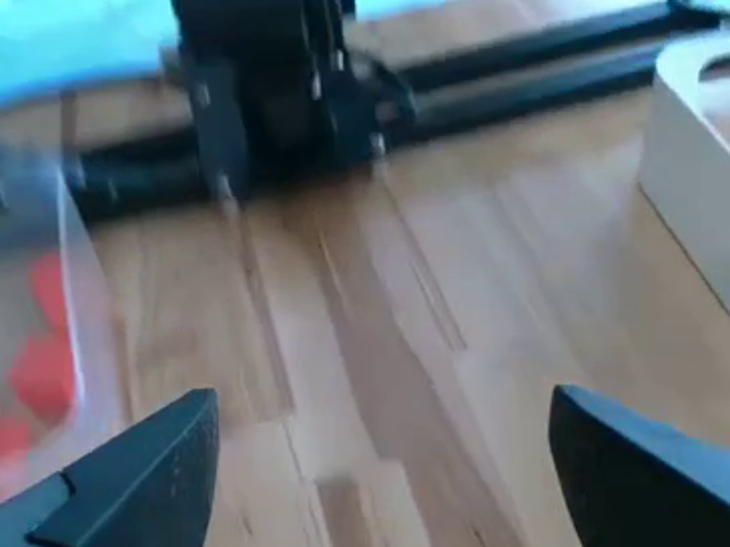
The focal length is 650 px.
the surface at <267, 271> depth value = 41 centimetres
lens-to-surface at <672, 387> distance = 34 centimetres
range the surface at <672, 387> to the surface at <466, 161> = 20 centimetres
d(the surface at <233, 129>, the surface at <444, 413>) = 24 centimetres
camera-to-surface at <233, 129> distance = 44 centimetres
